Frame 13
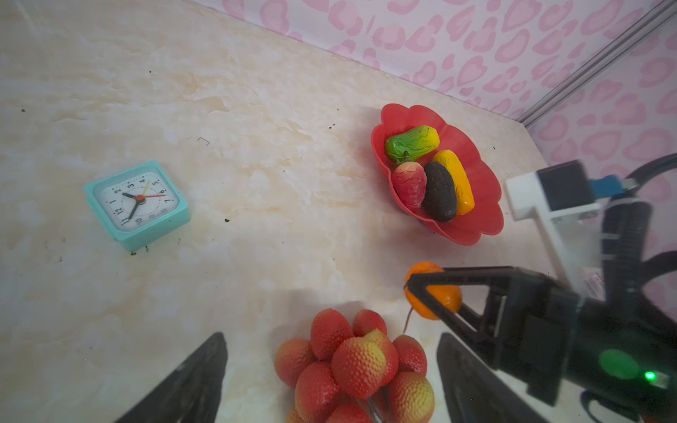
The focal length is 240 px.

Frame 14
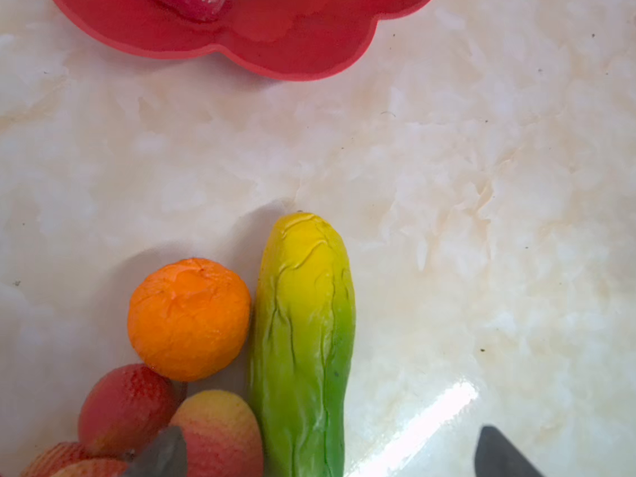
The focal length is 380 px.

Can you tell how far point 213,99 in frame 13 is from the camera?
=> Approximately 13.1 inches.
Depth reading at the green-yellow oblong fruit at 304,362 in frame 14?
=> Approximately 6.1 inches.
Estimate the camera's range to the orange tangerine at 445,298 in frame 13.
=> Approximately 8.3 inches.
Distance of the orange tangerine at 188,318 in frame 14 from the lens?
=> Approximately 6.0 inches.
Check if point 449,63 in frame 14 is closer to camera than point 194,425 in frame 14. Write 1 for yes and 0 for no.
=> 0
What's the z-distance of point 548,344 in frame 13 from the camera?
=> Approximately 5.6 inches.
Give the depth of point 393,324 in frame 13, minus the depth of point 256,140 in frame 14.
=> 2.3 inches.
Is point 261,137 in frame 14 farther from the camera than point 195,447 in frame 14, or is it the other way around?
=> Point 261,137 in frame 14.
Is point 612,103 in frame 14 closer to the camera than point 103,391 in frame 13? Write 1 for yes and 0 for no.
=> 0
